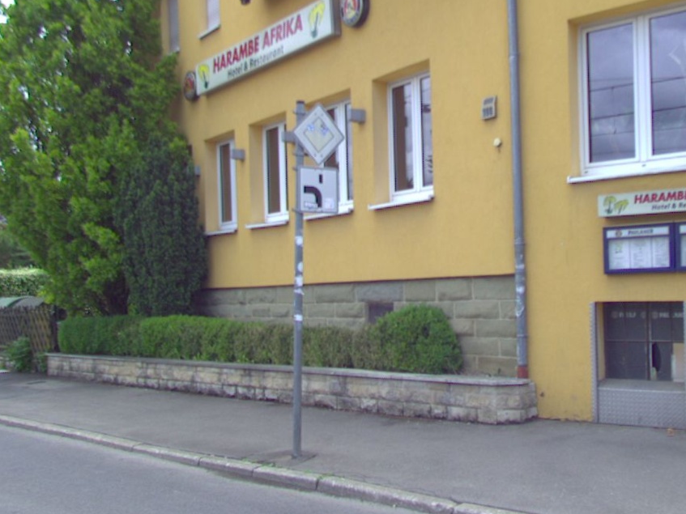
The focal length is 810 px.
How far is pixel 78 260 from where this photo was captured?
557 inches

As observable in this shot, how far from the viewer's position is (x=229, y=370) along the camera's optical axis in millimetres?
11343

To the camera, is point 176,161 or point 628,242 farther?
point 176,161

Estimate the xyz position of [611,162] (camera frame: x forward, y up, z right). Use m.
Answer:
(8.15, 0.93, 2.74)

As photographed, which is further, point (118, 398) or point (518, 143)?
point (118, 398)

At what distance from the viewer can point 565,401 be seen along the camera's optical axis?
815 cm

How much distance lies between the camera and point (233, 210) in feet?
45.7

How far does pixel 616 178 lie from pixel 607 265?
2.73ft

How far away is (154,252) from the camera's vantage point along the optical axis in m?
13.5

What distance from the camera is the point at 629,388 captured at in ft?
25.3

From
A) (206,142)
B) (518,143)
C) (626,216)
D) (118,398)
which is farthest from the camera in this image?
(206,142)

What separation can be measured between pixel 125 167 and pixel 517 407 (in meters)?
8.46

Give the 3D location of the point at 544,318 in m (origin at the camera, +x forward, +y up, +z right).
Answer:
(8.28, -0.62, 2.10)

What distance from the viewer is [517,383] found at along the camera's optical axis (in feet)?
26.6

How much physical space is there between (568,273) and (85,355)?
31.5 ft

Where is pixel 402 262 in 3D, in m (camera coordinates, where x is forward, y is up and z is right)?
(9.94, -0.07, 0.75)

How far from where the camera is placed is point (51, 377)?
49.9 feet

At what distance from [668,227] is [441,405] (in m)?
2.96

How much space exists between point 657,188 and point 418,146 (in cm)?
340

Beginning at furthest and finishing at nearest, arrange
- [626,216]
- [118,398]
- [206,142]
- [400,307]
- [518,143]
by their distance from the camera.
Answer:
[206,142], [118,398], [400,307], [518,143], [626,216]

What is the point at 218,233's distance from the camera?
13813 mm

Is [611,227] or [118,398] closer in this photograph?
[611,227]

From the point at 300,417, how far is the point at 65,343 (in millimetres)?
7120
